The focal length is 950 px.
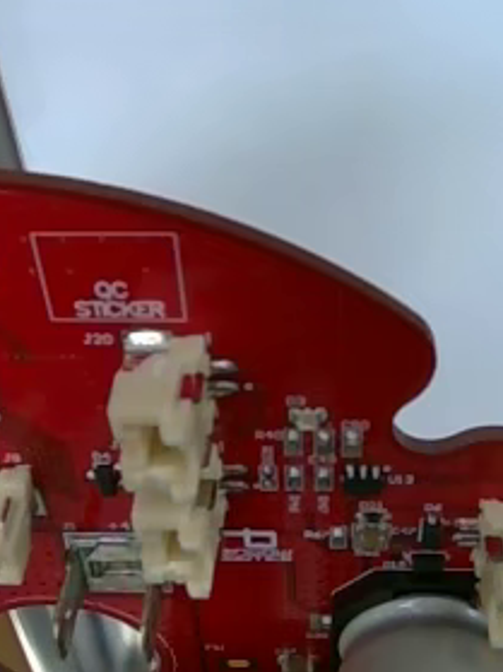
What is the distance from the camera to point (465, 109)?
226 mm

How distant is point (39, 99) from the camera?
0.672ft

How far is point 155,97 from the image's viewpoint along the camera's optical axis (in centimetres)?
21.0

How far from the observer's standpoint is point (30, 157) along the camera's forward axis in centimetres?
20.9

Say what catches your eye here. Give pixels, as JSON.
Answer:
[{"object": "round red circuit board", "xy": [99, 417]}]

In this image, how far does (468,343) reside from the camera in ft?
0.823

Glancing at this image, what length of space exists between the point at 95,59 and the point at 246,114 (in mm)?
35

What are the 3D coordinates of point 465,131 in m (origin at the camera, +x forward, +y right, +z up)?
(0.228, 0.052, 0.050)

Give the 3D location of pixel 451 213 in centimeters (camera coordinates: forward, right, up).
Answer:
(23.6, 5.0, 3.1)

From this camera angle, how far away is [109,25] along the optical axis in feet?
0.665

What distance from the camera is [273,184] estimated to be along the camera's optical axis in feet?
0.732

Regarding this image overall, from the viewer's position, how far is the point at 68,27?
201 millimetres
